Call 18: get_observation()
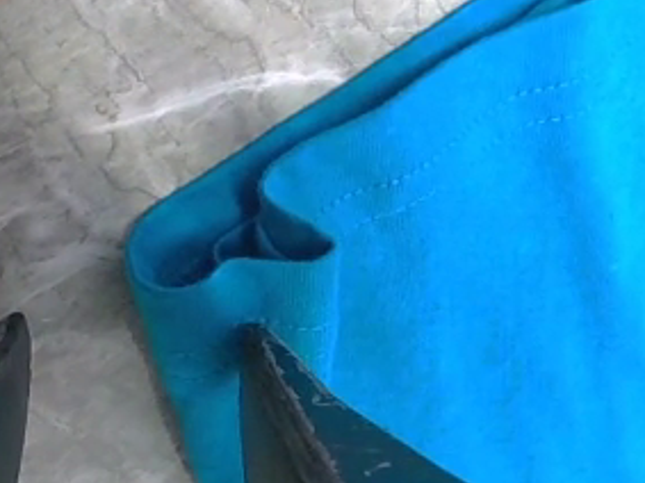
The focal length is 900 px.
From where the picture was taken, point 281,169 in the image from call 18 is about 15cm away.
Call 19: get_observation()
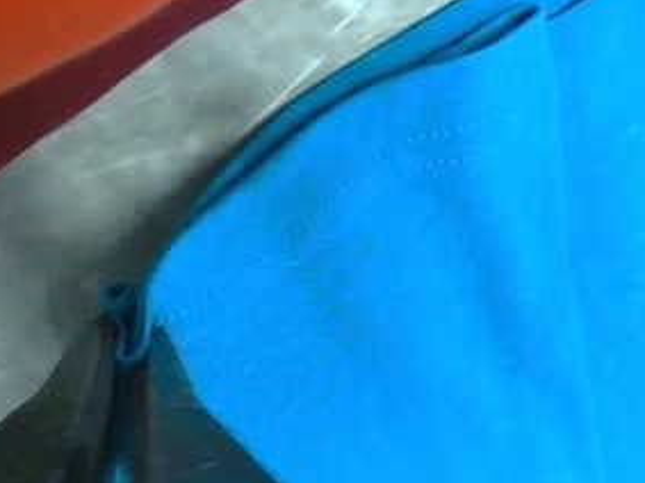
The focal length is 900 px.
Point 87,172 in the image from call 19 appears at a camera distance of 16cm.
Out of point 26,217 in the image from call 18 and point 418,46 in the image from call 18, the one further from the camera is point 418,46 in the image from call 18.
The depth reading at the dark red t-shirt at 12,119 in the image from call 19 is 15cm.
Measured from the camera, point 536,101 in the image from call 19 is 19cm away.
